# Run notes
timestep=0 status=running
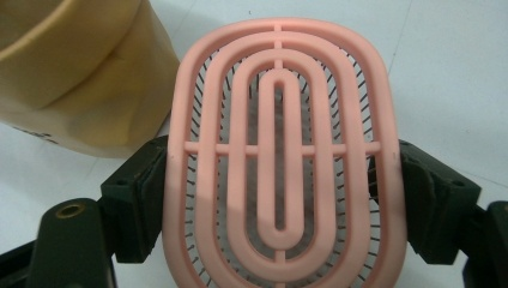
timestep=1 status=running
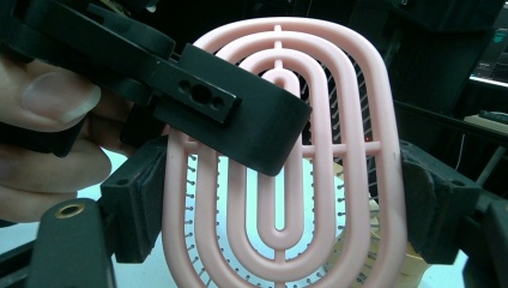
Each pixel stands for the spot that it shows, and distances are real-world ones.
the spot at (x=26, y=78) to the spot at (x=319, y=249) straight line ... 10 cm
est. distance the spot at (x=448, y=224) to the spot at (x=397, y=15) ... 186 cm
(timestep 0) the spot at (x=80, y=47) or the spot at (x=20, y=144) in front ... The spot at (x=80, y=47)
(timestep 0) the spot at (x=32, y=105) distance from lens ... 7 cm
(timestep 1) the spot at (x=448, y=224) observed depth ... 7 cm
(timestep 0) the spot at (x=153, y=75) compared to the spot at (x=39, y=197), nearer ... The spot at (x=153, y=75)
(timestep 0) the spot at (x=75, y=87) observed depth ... 8 cm
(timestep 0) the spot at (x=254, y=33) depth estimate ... 9 cm
